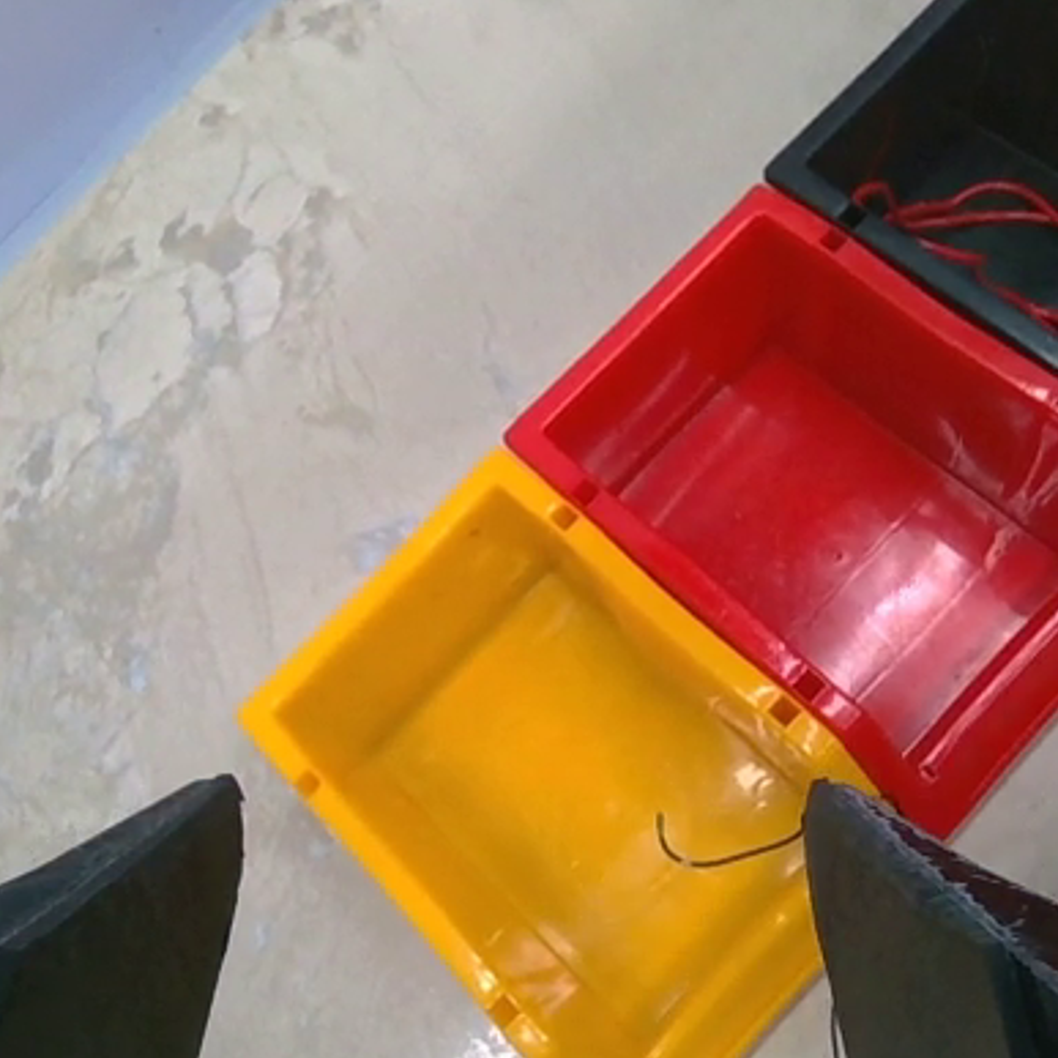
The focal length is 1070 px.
How far should the jaws open to grab the yellow bin at <496, 717>? (Unit: centimeters) 11.7 cm
How long is the yellow bin at <496, 717> at its longest point? (Unit: centimeters) 18.0 cm
Looking at this photo, what's the depth of the black bin at <1037, 75>? (Unit: centimeters) 37.3 cm
Estimate the camera's range to the yellow bin at <496, 717>. (Unit: centimeters) 39.1 cm
